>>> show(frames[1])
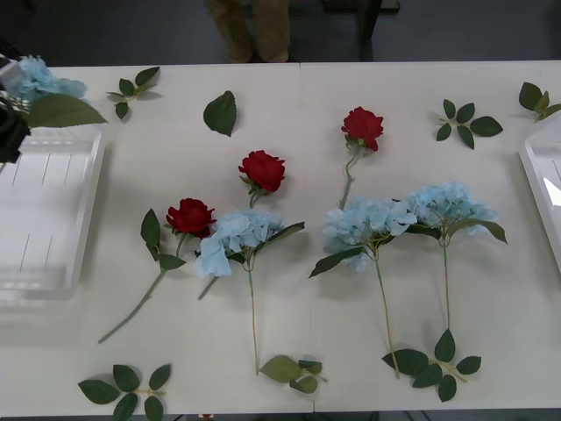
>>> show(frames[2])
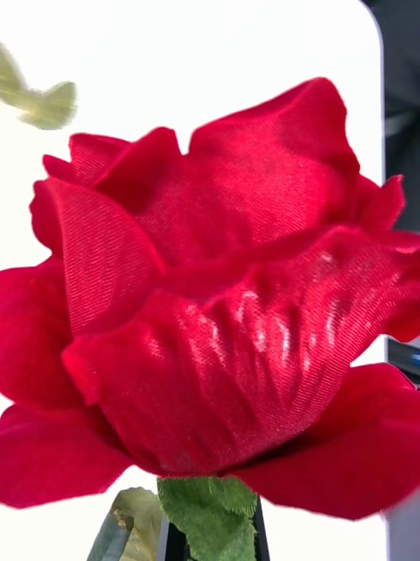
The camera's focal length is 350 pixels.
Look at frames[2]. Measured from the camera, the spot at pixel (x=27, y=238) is twenty-six centimetres away.
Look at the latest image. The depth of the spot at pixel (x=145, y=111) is twenty-nine centimetres.
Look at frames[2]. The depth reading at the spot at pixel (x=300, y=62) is thirty-five centimetres.
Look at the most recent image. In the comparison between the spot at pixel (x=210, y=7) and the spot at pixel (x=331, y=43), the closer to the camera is the spot at pixel (x=210, y=7).
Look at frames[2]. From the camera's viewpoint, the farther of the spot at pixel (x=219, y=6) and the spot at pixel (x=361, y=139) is the spot at pixel (x=361, y=139).
